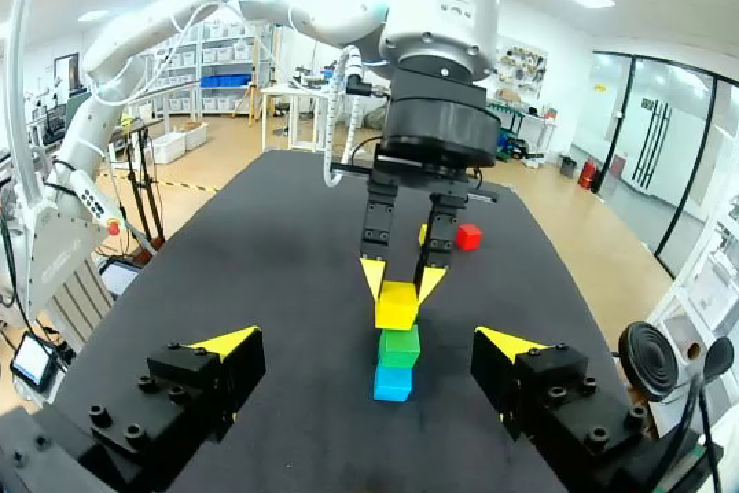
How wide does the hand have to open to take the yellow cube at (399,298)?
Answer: approximately 3 centimeters
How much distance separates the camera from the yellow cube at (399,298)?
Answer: approximately 23 centimeters
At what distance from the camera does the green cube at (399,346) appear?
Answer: approximately 23 centimeters
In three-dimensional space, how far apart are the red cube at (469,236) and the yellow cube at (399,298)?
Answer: approximately 26 centimeters
